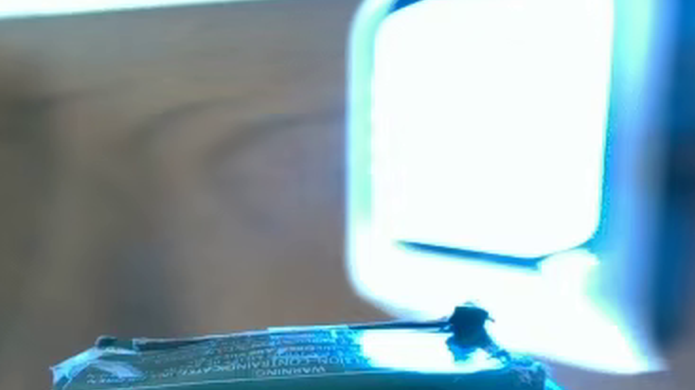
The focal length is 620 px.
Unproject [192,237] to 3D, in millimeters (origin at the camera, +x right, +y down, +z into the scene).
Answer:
(-89, 24, 343)

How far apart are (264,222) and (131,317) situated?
110 millimetres

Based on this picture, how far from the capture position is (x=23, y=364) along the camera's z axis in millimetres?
403

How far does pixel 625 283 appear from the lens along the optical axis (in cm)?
22.2

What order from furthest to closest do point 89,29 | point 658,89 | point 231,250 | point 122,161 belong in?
point 89,29 → point 122,161 → point 231,250 → point 658,89

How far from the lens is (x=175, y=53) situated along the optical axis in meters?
0.39

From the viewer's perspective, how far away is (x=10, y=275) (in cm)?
44.0

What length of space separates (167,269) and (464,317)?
0.928 feet

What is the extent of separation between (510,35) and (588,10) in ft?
0.06

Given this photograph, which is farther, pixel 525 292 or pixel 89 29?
pixel 89 29

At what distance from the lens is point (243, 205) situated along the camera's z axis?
1.070 feet

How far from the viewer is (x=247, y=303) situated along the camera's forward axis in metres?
0.31

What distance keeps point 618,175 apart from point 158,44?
1.059ft

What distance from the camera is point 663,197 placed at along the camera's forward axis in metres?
0.22

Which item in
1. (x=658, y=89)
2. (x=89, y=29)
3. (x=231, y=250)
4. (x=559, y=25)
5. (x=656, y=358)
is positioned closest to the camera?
(x=559, y=25)

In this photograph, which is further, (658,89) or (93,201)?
(93,201)

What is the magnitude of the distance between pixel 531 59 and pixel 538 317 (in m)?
0.07

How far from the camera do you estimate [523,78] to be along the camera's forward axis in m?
0.17

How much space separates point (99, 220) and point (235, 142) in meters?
0.12

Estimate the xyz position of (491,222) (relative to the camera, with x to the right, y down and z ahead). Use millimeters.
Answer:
(40, 8, 178)

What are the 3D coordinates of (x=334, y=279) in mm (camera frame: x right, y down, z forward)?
(-7, 39, 284)

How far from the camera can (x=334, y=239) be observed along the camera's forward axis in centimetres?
29.0

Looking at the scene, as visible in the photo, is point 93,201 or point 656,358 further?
point 93,201
